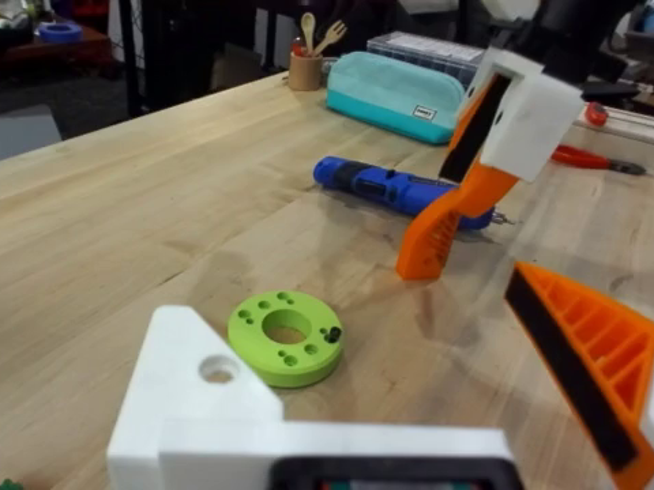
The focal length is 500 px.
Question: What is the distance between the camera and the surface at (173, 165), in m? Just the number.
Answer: 0.608

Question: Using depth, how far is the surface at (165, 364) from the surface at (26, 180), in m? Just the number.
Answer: 0.539

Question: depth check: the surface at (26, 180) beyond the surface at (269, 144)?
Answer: No.

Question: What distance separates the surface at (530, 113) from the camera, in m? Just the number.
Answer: 0.290

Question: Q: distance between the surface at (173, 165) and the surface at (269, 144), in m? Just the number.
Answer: 0.146

